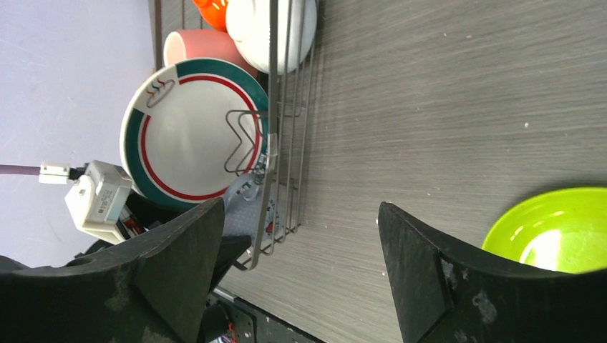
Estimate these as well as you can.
Input: Estimate the camera's range to the spot at pixel (333, 285). Measure in meters.
Output: 0.416
Input: What is the distance between the camera and the lime-green plate at pixel (551, 229) in meters?
Output: 0.243
Input: More than 0.2 m between the camera and the spot at pixel (367, 153)? Reply YES or NO.
Output: YES.
Input: What's the distance from my viewpoint to the spot at pixel (137, 36) in meters?
Output: 0.769
Input: Please tell me the depth of the spot at pixel (124, 210) as seen from the camera. Measure in meters.
Output: 0.286
Input: Can you see whether the spot at pixel (146, 69) or the spot at pixel (228, 206) is farther from the camera?
Output: spot at pixel (146, 69)
Input: I want to know how far the spot at pixel (34, 43) is from the camera. Measure in meters.
Output: 0.627
Input: How far is the lime-green plate at pixel (551, 229) from the spot at pixel (228, 206) in meters?
Output: 0.308
